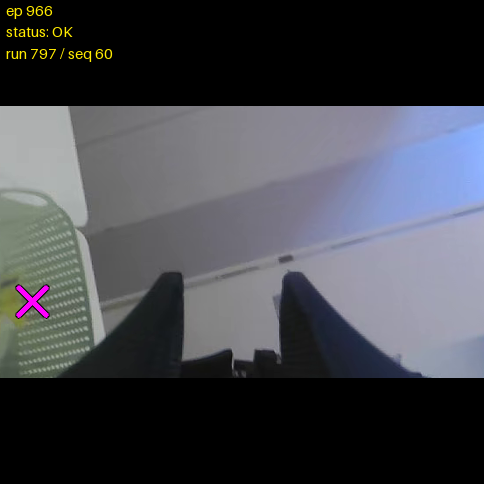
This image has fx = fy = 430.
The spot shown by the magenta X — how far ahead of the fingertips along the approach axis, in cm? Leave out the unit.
31.7

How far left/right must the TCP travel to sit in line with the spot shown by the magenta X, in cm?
left 22.6

